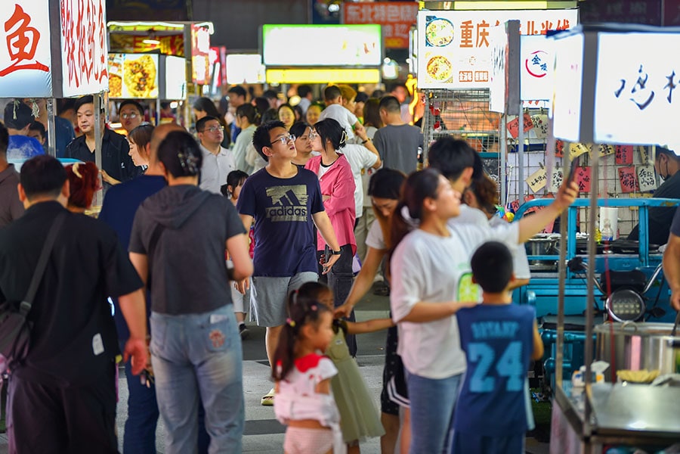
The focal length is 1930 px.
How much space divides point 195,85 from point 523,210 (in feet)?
74.6

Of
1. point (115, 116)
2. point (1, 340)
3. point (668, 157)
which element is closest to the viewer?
point (1, 340)

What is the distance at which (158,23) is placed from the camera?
31.8 m

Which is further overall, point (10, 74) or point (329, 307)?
point (10, 74)

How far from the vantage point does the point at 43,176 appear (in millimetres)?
8764

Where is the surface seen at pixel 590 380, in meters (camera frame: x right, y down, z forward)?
(1.06, 0.65, 8.17)

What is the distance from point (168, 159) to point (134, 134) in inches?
105

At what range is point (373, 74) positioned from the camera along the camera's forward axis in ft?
117

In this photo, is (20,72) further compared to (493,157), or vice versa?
(493,157)

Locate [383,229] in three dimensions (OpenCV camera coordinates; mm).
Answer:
(214, 13, 9476)

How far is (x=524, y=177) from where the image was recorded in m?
17.3

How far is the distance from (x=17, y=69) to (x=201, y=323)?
243 centimetres

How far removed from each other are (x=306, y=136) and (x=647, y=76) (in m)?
8.20

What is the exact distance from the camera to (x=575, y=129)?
309 inches

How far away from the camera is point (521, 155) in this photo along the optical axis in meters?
15.4

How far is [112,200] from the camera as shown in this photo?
9.91 meters

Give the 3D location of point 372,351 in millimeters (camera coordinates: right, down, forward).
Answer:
(279, 1056, 16373)

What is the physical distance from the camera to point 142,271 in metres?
9.11

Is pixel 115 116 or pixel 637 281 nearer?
pixel 637 281

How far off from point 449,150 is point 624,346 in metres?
1.34

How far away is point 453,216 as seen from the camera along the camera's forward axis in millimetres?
8164

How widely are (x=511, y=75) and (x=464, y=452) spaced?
23.8 feet

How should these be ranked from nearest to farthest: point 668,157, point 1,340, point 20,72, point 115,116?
point 1,340, point 20,72, point 668,157, point 115,116
